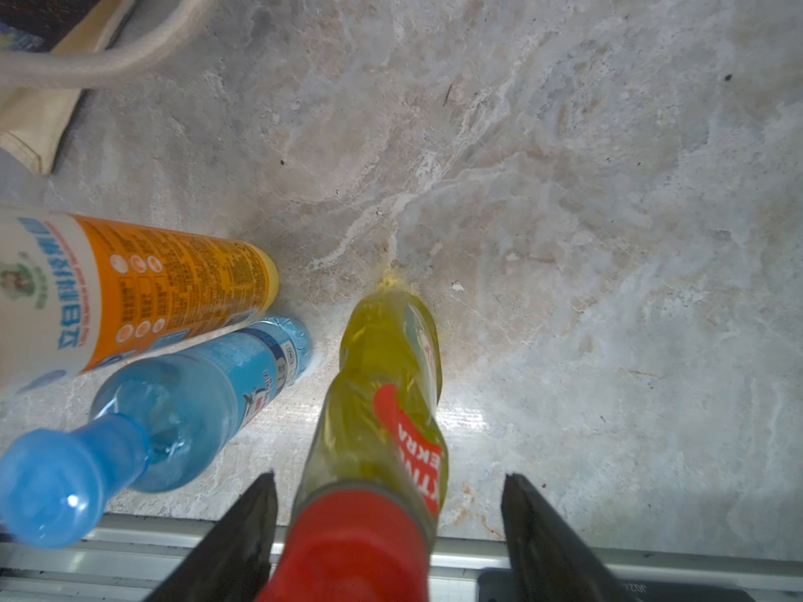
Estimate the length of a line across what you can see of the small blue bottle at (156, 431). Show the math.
Physical size ≈ 4.7 cm
Edge pixels: (117, 372), (190, 481)
Size in the image = √((190 - 117)² + (481 - 372)²) = 131 px
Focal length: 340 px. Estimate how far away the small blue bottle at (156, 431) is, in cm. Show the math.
Depth = focal length · physical size / size in the image = 340 · 4.7 / 131 = 12.2 cm
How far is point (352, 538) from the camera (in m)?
0.06
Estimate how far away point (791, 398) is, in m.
0.24
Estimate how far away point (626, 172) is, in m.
0.23
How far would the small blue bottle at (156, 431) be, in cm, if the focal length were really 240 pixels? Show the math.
Depth = focal length · physical size / size in the image = 240 · 4.7 / 131 = 8.6 cm
